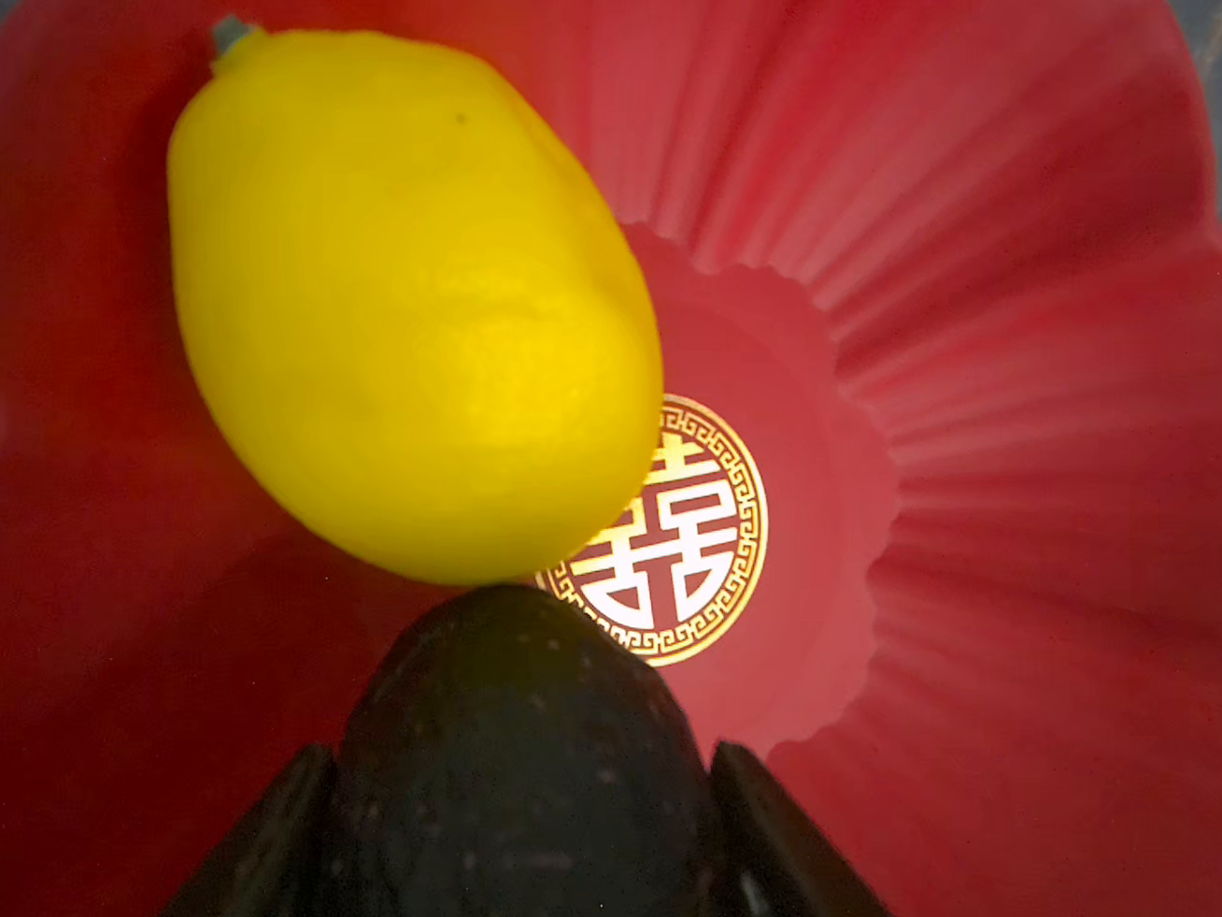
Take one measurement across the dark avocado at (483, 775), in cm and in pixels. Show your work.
Physical size ≈ 4.7 cm
Opposite edges: (338, 775), (705, 775)
Apparent size = 705 - 338 = 367 px
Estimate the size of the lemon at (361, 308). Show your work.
Physical size ≈ 6.1 cm
Opposite edges: (180, 319), (647, 291)
Apparent size = √((647 - 180)² + (319 - 291)²) = 468 px
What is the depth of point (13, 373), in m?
0.080
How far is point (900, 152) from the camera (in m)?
0.135
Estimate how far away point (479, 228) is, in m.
0.074
